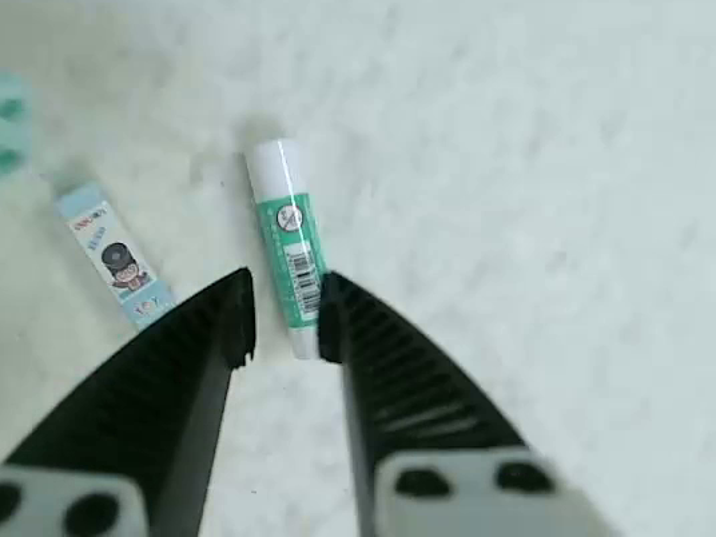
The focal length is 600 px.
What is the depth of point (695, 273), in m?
0.245
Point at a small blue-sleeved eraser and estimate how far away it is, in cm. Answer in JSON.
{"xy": [116, 258], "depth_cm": 22.7}
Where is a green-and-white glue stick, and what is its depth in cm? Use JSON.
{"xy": [289, 243], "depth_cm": 22.7}
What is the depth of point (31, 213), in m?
0.229
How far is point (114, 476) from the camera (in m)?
0.080
